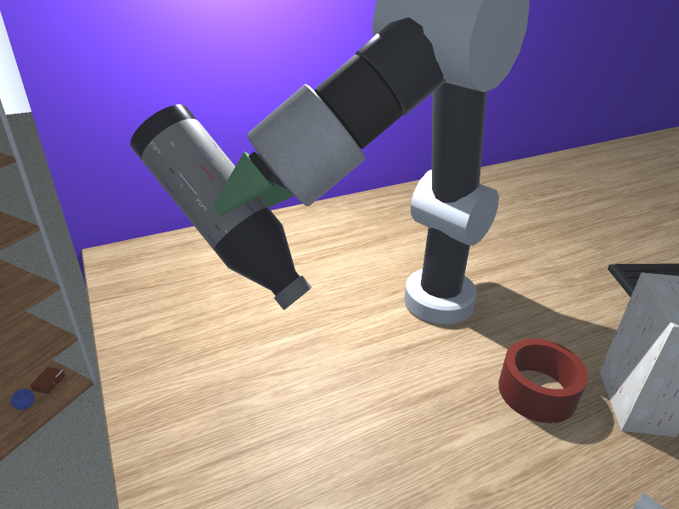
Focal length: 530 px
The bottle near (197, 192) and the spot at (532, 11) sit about 98cm from each other.
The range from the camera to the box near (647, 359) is 59cm.
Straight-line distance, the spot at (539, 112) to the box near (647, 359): 82cm.
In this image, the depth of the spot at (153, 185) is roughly 94cm.
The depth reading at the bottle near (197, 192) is 41cm.
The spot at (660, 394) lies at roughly 60cm from the camera.
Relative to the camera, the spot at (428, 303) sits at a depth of 78cm.
